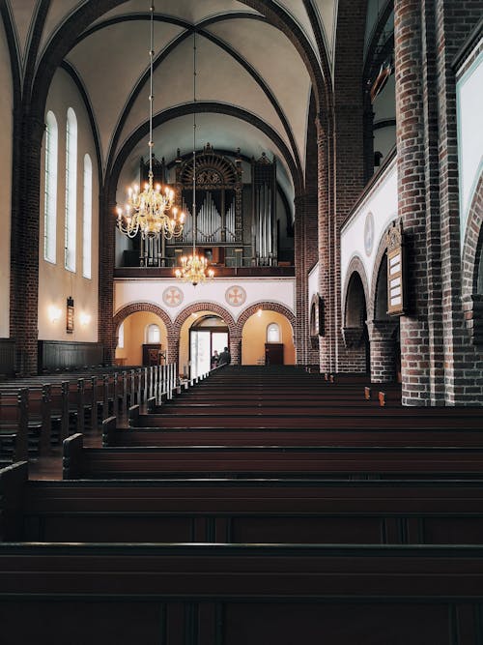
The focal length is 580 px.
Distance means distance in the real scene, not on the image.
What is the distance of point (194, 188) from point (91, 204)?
4199 mm

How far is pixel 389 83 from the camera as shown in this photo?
17734 mm

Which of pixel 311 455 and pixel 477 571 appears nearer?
pixel 477 571

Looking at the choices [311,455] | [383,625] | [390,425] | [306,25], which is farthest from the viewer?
[306,25]

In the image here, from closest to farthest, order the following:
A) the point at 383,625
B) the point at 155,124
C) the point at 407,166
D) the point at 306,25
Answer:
the point at 383,625, the point at 407,166, the point at 306,25, the point at 155,124

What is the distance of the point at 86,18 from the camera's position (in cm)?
1485

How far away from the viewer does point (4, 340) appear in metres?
14.0

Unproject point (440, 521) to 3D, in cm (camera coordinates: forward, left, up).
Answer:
(251, -86, -86)

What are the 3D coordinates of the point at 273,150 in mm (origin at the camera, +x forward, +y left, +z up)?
(24234, -1354, 7195)

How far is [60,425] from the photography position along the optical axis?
8922 millimetres

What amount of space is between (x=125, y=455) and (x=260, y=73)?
18862 millimetres

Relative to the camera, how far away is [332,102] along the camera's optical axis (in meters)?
13.5

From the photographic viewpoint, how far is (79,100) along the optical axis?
19.5 metres

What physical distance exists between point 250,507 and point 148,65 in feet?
65.2

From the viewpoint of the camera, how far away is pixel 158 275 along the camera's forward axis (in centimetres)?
2380

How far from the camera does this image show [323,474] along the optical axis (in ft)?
10.3

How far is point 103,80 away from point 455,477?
19759 mm

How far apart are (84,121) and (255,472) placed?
762 inches

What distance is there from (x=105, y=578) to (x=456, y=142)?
6166 millimetres

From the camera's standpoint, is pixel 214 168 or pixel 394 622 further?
pixel 214 168

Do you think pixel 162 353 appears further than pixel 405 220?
Yes

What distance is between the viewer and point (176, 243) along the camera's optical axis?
25.2 metres

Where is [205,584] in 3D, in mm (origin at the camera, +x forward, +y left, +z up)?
(1633, 102, -738)
